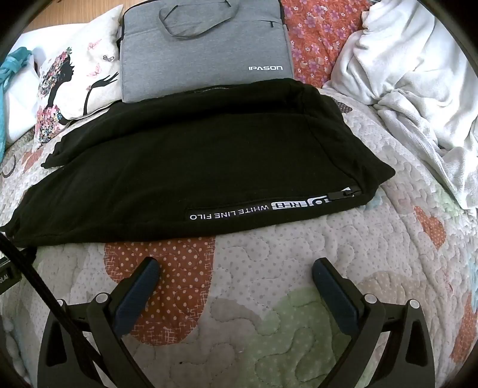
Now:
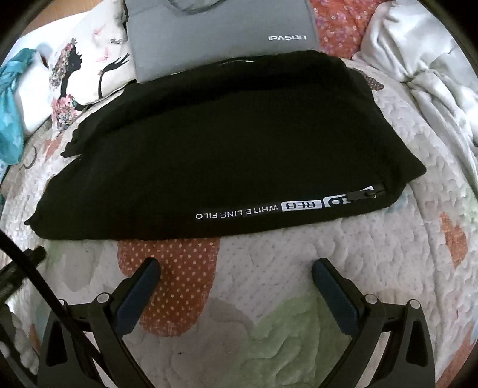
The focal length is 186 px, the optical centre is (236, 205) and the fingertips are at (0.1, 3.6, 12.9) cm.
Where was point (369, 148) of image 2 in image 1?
[342, 157]
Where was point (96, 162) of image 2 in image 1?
[80, 172]
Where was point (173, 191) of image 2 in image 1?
[165, 196]
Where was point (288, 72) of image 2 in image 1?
[267, 97]
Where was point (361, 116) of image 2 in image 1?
[333, 133]
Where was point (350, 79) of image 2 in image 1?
[322, 103]
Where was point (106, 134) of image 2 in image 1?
[91, 146]
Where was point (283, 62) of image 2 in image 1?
[262, 90]
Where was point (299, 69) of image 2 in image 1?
[277, 95]
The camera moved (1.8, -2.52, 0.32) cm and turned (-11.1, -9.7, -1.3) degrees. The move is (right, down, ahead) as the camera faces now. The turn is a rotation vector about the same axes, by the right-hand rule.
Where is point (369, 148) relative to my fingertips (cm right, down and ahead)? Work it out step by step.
Match in image 1: (342, 157)
Lens distortion: too large to triangulate
Estimated depth ≈ 13.5 cm
Right of the camera ≈ 12.5 cm
Down from the camera ≈ -5.4 cm
Offset = (right, down, depth) - fingertips = (12.5, -5.4, 13.5) - (0.1, 3.6, 12.9) = (12.4, -9.0, 0.6) cm
Between the fingers? no
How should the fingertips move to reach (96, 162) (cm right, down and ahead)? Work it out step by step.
Match in image 1: (80, 172)
Lens distortion: too large to triangulate
Estimated depth ≈ 17.6 cm
Right of the camera ≈ -17.3 cm
Down from the camera ≈ -5.3 cm
Offset = (right, down, depth) - fingertips = (-17.3, -5.3, 17.6) - (0.1, 3.6, 12.9) = (-17.4, -8.9, 4.7) cm
Between the fingers? no
